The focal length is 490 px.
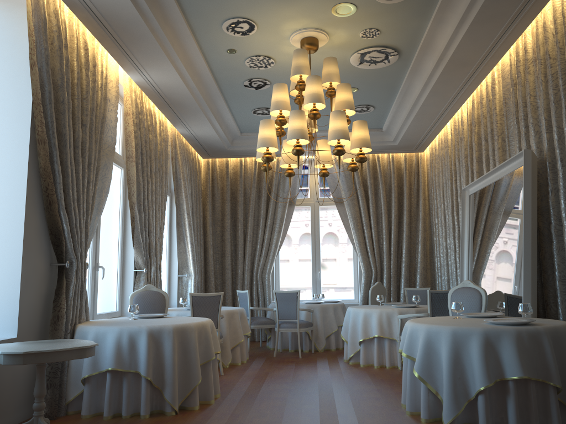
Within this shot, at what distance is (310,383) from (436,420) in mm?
1993

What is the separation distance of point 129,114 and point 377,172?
5.87 m

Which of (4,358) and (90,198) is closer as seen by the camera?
(4,358)

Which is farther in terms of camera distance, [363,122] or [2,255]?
[363,122]

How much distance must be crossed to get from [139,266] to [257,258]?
147 inches

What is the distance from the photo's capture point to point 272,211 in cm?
1084

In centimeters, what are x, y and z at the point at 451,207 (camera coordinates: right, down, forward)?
(313, -8, 909)

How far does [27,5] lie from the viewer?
4622 millimetres

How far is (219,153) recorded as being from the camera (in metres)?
10.7

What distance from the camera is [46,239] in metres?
4.94

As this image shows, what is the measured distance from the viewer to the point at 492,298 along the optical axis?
243 inches

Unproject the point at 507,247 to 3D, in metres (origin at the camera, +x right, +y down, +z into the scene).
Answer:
(2.66, 0.42, 5.83)

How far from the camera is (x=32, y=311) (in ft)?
15.3

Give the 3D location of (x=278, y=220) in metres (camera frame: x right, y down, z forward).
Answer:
(-0.09, 0.18, 10.75)

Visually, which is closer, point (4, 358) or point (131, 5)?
point (4, 358)

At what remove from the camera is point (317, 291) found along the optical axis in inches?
434

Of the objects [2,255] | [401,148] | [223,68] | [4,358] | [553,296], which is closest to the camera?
[4,358]

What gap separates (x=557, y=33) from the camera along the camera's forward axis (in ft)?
16.8

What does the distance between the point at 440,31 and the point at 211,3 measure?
2.78 m

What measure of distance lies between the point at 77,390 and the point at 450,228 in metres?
6.96

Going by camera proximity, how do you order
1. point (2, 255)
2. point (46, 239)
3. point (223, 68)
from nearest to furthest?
point (2, 255)
point (46, 239)
point (223, 68)

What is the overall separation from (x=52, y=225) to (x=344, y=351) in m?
4.76

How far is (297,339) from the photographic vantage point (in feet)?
29.4
